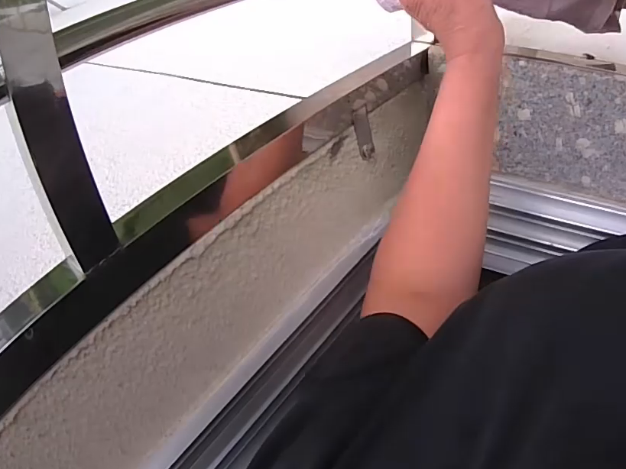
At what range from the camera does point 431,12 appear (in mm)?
313

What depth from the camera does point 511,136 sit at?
0.451 m

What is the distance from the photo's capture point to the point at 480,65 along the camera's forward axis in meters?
0.317

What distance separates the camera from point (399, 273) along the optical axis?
34.9 cm

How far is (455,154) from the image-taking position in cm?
33.2

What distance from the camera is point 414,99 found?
0.458 metres

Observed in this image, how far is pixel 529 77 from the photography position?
404 mm

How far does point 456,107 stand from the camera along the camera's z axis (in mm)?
327

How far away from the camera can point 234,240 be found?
32.9 centimetres
